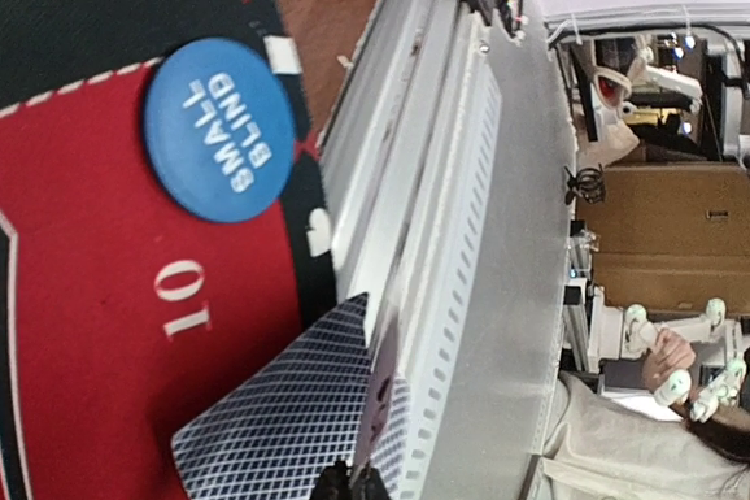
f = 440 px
Q: Tell me whether the white rail at [453, 259] sits left of the fingers.
A: No.
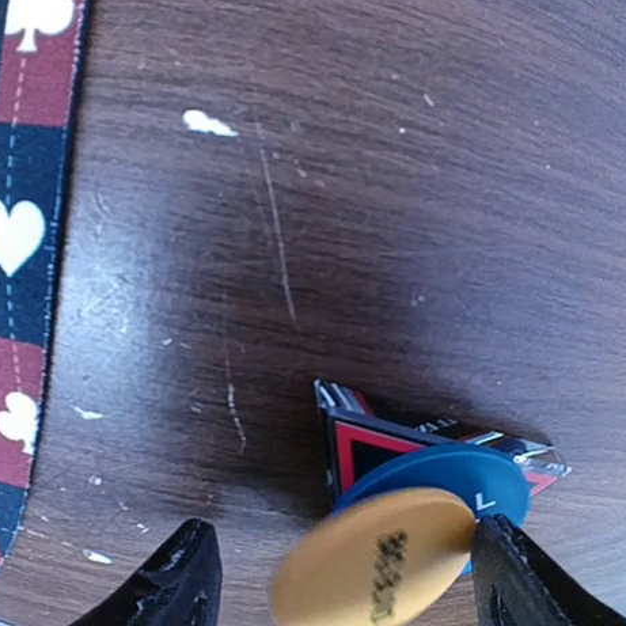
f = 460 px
Q: Tell me whether the blue disc at [475, 480] sits left of the fingers.
A: No.
